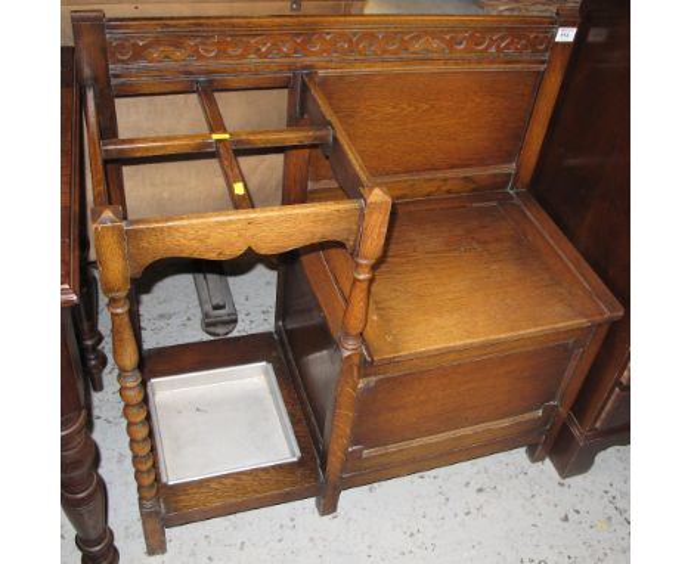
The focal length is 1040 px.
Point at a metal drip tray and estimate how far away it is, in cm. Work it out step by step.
Pixel: (219, 423)
Endpoints: (154, 428), (287, 417)
Size in the image = √((287 − 154)² + (428 − 417)²) = 133 px
Real size ≈ 26.2 cm
Distance from the camera = focal length × real size / size in the image = 1040 × 26.2 / 133 = 204.9 cm
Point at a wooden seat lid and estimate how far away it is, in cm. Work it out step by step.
Pixel: (473, 278)
Endpoints: (316, 290), (591, 272)
Size in the image = √((591 − 316)² + (290 − 272)²) = 276 px
Real size ≈ 50.3 cm
Distance from the camera = focal length × real size / size in the image = 1040 × 50.3 / 276 = 189.5 cm
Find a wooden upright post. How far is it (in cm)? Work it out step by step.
Pixel: (129, 369)
Endpoints: (105, 210), (155, 552)
Size in the image = √((155 − 105)² + (552 − 210)²) = 346 px
Real size ≈ 52.2 cm
Distance from the camera = focal length × real size / size in the image = 1040 × 52.2 / 346 = 156.9 cm
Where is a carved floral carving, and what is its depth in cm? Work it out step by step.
Pixel: (327, 46)
Endpoints: (109, 50), (548, 42)
Size in the image = √((548 − 109)² + (50 − 42)²) = 439 px
Real size ≈ 76.7 cm
Distance from the camera = focal length × real size / size in the image = 1040 × 76.7 / 439 = 181.7 cm
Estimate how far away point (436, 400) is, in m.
1.875
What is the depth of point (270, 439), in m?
2.039
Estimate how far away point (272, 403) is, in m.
2.100
